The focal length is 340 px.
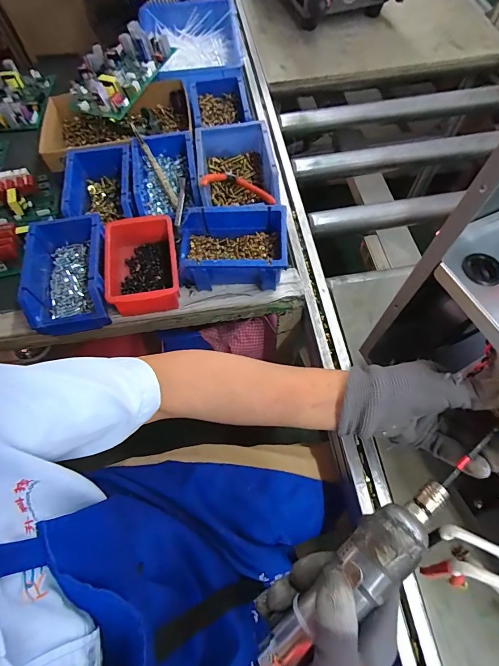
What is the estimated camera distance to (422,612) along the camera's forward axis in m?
0.371

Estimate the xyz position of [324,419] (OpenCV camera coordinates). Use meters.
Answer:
(0.067, 0.078, 0.308)

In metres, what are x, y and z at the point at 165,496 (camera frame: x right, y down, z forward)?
(-0.114, 0.222, 0.469)

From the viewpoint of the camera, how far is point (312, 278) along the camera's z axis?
0.568m

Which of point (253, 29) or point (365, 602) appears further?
point (253, 29)

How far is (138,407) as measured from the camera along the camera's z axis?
12.54 inches

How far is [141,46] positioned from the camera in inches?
25.00

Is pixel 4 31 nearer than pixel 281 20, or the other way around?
pixel 281 20

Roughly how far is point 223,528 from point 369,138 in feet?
2.986

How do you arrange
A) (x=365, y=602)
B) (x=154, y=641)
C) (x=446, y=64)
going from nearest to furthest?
(x=365, y=602) → (x=154, y=641) → (x=446, y=64)

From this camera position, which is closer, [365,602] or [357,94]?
[365,602]

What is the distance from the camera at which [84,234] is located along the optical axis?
0.523 m

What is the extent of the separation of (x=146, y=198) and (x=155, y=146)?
10.2 cm

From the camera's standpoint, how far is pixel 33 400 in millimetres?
245

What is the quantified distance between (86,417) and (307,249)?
438 mm

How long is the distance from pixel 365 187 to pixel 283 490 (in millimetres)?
952

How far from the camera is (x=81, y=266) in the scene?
1.732ft

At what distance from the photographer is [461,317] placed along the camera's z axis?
13.22 inches

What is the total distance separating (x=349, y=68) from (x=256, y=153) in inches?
16.21

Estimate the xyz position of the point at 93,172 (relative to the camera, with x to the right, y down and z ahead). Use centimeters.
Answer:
(-26.9, -27.7, 59.5)

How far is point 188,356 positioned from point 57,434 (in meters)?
0.139

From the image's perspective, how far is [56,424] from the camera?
0.257 meters

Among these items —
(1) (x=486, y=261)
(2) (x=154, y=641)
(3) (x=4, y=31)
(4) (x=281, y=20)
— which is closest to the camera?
(1) (x=486, y=261)
